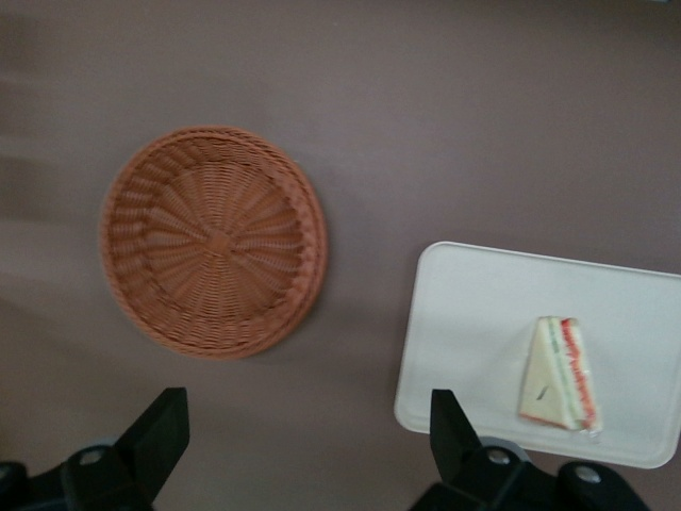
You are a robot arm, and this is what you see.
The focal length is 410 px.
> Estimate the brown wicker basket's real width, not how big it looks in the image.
28.8 cm.
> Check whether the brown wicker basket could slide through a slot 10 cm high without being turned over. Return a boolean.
True
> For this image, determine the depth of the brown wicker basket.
55.5 cm.
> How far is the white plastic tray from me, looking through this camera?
55.3 cm.
